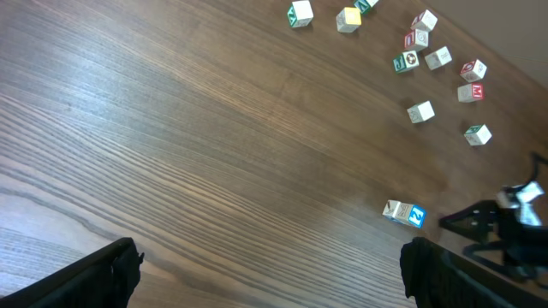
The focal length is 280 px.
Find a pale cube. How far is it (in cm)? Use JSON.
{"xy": [478, 135], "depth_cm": 54.6}
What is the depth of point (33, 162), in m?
0.358
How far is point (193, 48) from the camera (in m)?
0.428
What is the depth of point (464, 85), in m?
0.583
